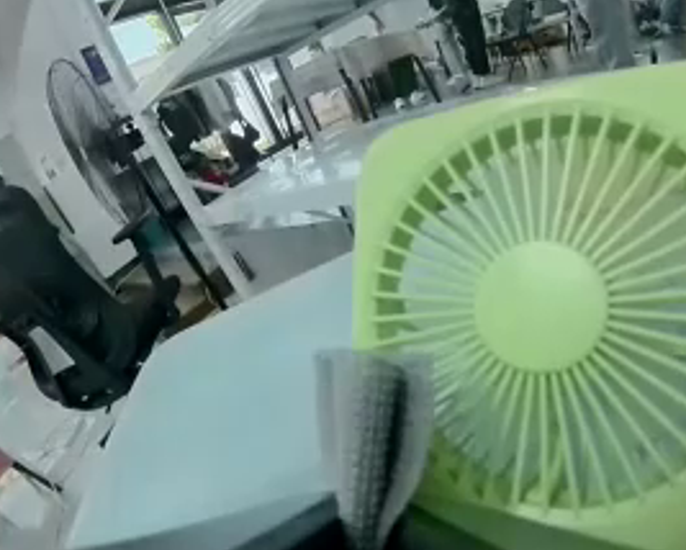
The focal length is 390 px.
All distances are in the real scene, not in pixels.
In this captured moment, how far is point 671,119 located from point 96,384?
1388mm

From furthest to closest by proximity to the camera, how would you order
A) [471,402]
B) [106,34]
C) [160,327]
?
[160,327] > [106,34] > [471,402]

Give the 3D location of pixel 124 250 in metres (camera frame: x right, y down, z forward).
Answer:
(-2.156, -0.259, 3.561)

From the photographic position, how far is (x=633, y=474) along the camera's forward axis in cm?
7.3

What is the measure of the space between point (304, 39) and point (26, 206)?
99.8cm

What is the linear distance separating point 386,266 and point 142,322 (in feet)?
4.138

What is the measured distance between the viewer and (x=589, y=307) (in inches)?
3.36

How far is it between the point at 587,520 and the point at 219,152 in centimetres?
500.7

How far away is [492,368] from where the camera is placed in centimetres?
10.0

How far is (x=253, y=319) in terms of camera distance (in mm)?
347

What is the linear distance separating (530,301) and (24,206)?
1.193 meters

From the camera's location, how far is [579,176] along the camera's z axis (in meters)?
0.091

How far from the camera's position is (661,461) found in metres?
0.069

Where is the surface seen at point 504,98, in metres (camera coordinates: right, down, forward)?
(0.049, -0.055, 0.108)

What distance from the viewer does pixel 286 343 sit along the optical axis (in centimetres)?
29.0

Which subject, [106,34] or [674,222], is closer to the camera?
[674,222]

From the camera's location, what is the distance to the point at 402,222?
4.98 inches

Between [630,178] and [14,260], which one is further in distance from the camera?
[14,260]

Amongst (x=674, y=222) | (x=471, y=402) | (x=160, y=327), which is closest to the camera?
(x=674, y=222)

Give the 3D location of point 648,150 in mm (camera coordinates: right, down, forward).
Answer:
(78, -33, 81)

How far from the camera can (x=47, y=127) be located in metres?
3.071

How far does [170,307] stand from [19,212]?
602 mm

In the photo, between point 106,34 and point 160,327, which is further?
point 160,327
